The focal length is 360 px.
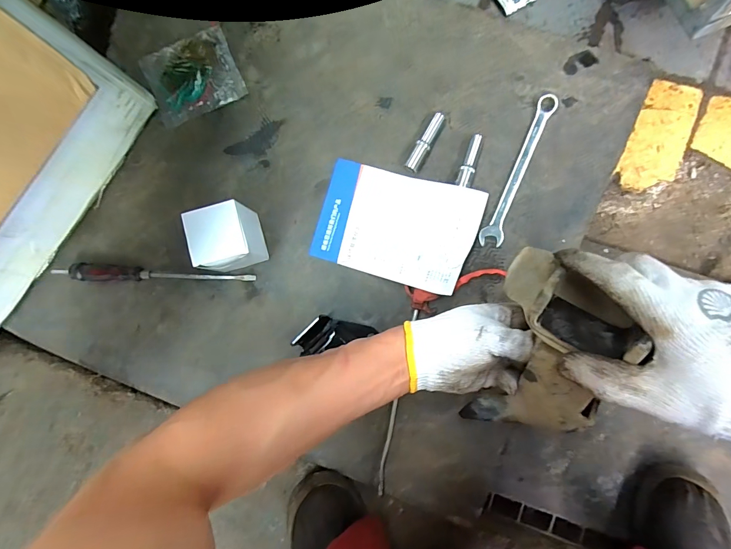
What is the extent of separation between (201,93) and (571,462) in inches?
27.63

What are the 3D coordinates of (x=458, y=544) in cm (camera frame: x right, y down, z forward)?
(12.5, 36.1, 48.0)

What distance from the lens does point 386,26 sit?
479 millimetres

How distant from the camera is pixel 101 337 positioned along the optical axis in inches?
19.92

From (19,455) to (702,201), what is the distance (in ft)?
3.389

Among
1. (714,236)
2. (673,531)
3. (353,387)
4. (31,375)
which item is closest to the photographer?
(353,387)

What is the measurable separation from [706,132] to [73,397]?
945 millimetres

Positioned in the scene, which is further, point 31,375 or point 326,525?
point 31,375

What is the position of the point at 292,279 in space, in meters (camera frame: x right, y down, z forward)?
(-0.100, 0.007, 0.493)

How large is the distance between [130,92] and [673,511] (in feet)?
2.729

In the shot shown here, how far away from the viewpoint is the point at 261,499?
0.501 metres

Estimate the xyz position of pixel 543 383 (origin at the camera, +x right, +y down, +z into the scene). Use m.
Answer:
(0.152, 0.093, 0.306)

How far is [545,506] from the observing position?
0.472 metres

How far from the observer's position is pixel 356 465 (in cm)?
47.9

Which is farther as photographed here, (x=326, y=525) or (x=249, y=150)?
(x=249, y=150)

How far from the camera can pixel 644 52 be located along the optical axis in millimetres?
471

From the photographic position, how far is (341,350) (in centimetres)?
33.7

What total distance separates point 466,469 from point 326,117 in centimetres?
50.5

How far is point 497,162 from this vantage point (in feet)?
1.544

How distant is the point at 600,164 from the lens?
17.99 inches

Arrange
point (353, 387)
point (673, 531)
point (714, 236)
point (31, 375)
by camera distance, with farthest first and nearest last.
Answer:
point (31, 375), point (714, 236), point (673, 531), point (353, 387)

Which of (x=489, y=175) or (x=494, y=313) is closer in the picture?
(x=494, y=313)

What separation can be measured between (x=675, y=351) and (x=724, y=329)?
2.9cm
